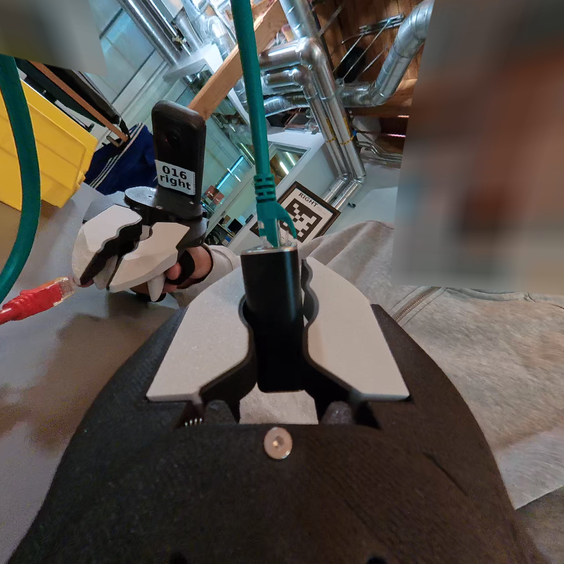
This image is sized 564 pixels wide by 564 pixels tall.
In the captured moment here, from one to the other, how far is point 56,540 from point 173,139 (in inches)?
10.13

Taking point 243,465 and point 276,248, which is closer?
point 243,465

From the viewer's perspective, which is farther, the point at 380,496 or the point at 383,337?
the point at 383,337

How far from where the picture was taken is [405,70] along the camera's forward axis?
1918 millimetres

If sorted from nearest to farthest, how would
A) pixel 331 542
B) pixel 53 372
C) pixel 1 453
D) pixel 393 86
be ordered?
pixel 331 542, pixel 1 453, pixel 53 372, pixel 393 86

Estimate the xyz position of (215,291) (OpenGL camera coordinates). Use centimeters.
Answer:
(-2.9, -0.4, -10.2)

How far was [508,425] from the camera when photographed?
0.21 m

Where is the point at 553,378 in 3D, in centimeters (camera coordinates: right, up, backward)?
(25.3, -9.0, -22.0)

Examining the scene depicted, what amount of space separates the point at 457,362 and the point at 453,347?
17mm

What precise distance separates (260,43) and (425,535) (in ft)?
11.43

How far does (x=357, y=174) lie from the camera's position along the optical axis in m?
3.13

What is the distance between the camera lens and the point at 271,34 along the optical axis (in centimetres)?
245.2

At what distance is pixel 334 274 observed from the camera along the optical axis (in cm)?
11.3

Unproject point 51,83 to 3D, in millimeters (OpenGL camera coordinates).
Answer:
(-1081, 931, -1110)

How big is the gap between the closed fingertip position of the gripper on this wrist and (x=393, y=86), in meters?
2.74

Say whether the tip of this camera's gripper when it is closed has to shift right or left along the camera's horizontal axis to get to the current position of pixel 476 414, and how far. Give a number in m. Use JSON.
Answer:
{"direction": "right", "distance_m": 0.186}

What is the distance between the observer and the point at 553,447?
185 millimetres

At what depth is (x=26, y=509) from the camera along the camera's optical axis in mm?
93

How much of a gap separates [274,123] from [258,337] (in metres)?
4.99

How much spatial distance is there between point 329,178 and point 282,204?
285.3 cm

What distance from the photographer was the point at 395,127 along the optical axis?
2.98m

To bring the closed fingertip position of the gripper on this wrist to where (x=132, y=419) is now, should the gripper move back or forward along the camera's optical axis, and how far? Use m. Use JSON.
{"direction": "back", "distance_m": 0.086}

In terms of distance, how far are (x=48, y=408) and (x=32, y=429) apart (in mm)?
13

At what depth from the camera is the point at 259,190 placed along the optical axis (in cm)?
9.1

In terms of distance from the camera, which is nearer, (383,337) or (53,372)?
(383,337)

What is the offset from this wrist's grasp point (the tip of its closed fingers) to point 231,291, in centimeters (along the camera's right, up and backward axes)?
(-2.0, -1.3, 4.2)

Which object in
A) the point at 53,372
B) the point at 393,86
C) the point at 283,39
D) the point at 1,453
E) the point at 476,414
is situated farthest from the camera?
the point at 283,39
